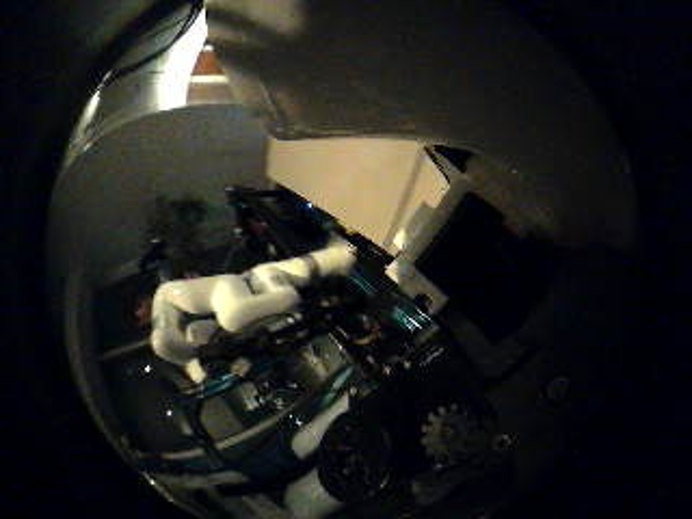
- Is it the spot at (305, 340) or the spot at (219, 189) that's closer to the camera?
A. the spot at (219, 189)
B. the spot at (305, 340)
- B. the spot at (305, 340)
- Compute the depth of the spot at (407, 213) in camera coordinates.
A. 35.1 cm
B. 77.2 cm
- A. 35.1 cm
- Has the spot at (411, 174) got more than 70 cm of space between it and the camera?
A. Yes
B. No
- B. No
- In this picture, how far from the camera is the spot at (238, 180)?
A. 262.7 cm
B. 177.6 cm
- B. 177.6 cm
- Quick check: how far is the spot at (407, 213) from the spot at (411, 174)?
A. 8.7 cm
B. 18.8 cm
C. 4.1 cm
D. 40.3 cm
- A. 8.7 cm
